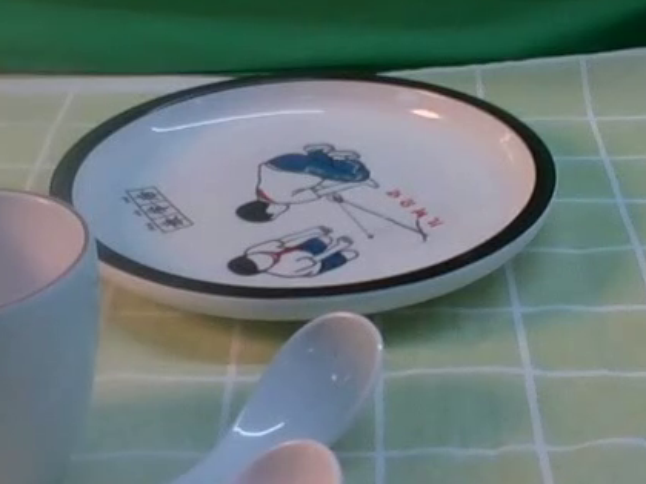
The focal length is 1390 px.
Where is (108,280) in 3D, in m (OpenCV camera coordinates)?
(-0.077, 0.014, 0.504)

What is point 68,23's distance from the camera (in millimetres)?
677

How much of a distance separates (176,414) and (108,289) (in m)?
0.082

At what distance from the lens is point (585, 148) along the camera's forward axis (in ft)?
1.954

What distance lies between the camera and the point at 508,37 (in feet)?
2.181

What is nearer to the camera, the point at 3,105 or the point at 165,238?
the point at 165,238

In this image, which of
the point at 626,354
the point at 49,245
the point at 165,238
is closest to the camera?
the point at 49,245

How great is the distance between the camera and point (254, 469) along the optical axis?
369mm

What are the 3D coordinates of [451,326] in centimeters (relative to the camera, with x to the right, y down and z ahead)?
(4.4, 2.9, 47.1)

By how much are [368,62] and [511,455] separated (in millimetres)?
303

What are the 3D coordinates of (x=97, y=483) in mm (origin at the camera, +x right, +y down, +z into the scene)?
(-65, 70, 406)

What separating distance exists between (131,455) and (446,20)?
0.325 metres

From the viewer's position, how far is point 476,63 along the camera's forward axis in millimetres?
667

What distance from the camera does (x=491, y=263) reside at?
47.1cm

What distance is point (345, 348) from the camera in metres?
0.419

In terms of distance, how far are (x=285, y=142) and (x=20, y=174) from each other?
11.2cm

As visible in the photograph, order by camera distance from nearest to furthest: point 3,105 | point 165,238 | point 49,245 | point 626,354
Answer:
point 49,245
point 626,354
point 165,238
point 3,105

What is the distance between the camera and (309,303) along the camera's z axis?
451 mm

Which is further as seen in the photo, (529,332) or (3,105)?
(3,105)

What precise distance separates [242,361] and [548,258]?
0.412ft

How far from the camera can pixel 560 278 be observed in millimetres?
499

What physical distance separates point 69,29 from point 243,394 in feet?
0.966

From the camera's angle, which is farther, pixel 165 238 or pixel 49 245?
pixel 165 238
